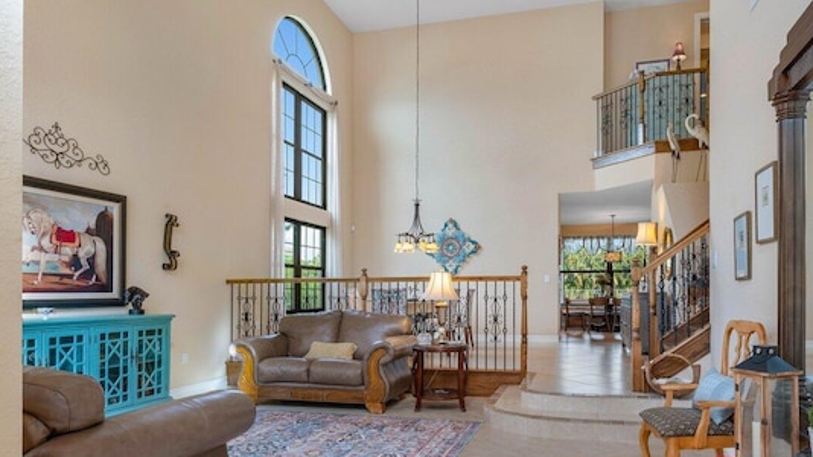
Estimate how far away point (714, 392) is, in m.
2.883
